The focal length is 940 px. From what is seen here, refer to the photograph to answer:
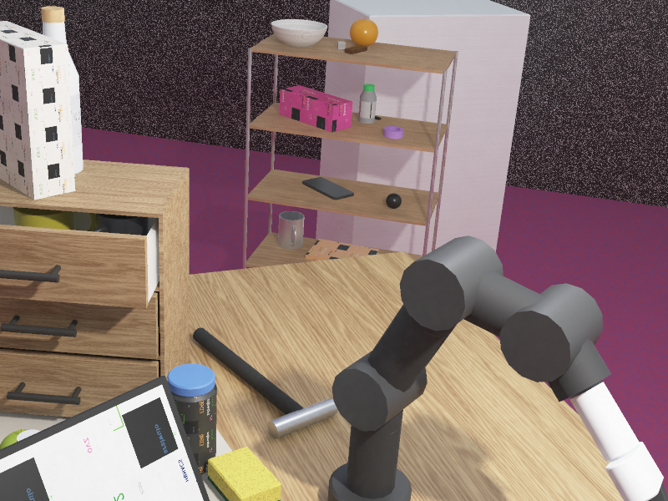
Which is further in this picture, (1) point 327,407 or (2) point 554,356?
(1) point 327,407

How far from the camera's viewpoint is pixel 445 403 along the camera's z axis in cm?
147.5

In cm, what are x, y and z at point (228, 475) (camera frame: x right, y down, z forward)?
(-13.8, 29.4, 122.4)

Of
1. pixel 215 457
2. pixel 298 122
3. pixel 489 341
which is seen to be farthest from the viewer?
pixel 298 122

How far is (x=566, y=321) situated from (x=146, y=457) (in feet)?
1.704

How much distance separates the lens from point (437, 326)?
1028 mm

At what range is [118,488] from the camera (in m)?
1.093

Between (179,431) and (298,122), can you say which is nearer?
(179,431)

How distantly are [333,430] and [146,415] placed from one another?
0.347 m

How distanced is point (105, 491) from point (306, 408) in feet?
1.258

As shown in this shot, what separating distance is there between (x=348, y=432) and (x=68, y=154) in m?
0.565

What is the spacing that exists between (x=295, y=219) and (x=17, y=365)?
152.3 centimetres

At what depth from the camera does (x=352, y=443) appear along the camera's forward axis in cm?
118.7

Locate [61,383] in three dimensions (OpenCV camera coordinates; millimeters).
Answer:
(-390, 190, 1341)

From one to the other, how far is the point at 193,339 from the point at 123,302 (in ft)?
1.303

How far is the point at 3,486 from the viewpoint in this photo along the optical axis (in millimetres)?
1003

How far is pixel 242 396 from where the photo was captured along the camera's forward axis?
1.458 m

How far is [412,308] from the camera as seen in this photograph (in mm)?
1043

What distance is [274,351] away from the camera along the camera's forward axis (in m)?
1.589

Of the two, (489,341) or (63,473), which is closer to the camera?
(63,473)

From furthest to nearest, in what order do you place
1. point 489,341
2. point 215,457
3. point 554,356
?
1. point 489,341
2. point 215,457
3. point 554,356

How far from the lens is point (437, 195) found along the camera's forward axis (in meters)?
2.667

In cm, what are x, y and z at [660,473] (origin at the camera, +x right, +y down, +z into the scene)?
(35.3, 24.2, 101.5)
